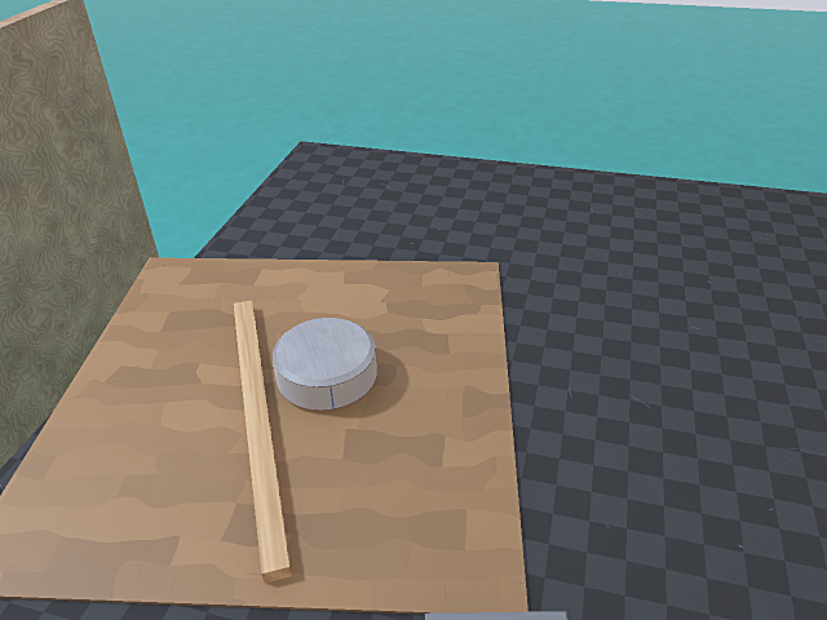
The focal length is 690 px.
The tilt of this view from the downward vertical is 52°.
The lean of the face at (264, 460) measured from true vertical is 90°.
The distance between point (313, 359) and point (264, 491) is 11.6 centimeters.
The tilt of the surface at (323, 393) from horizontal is 89°.
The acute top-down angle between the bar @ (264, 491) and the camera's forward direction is 14°.
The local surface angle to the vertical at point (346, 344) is 90°.
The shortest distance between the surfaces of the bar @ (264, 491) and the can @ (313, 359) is 1.1 centimeters.
